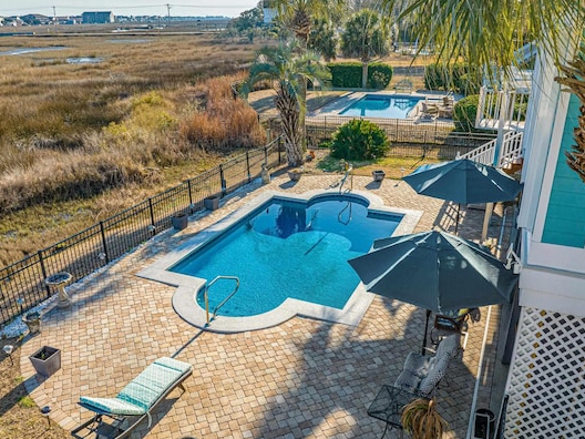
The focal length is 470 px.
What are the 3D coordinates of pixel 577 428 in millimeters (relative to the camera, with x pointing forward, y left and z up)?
(6661, -4036, -2954)

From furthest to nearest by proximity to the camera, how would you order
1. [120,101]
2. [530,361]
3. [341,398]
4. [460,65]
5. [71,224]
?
1. [120,101]
2. [71,224]
3. [341,398]
4. [530,361]
5. [460,65]

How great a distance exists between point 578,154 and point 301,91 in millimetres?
16673

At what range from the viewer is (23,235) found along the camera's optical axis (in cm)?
1497

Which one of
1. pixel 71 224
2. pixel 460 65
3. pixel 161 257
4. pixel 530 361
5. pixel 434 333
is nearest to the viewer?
pixel 460 65

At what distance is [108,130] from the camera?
2463 cm

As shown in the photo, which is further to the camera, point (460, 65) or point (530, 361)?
point (530, 361)

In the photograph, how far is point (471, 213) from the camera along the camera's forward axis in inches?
609

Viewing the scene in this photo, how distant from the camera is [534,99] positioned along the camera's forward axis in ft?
32.3

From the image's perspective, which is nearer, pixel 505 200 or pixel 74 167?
pixel 505 200

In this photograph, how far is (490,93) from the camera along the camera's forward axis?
14.4m

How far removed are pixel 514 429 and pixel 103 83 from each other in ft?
137

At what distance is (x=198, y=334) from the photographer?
9.92 metres

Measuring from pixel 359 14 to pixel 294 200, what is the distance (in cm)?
2553

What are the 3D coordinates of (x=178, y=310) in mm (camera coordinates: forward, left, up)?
(10676, 2607, -2097)

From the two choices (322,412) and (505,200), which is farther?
(505,200)

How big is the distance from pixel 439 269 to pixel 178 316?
231 inches

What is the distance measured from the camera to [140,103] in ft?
102

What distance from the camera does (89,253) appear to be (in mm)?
13388

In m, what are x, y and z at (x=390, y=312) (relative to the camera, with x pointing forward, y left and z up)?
(10.57, -2.22, -2.09)

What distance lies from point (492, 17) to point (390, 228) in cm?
1194

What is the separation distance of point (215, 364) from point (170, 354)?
3.27 feet

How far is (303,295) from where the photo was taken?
1183 centimetres
